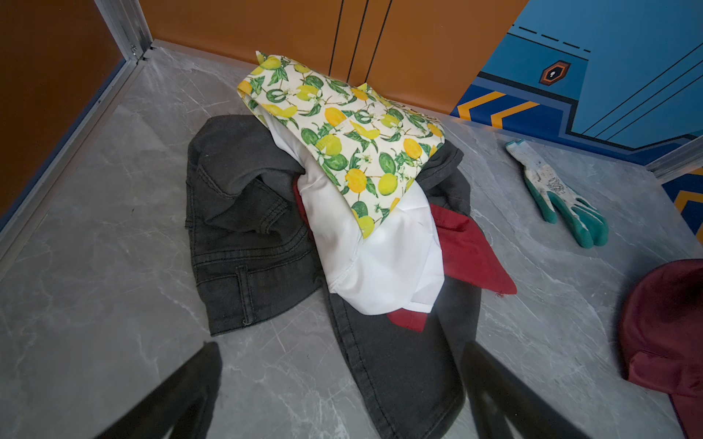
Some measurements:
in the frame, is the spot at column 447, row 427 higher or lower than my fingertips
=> lower
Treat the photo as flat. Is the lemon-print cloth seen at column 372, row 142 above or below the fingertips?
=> above
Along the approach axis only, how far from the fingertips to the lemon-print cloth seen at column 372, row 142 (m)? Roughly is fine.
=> roughly 0.20 m
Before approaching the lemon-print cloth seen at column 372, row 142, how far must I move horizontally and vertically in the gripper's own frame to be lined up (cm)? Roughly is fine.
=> right by 3 cm, up by 4 cm
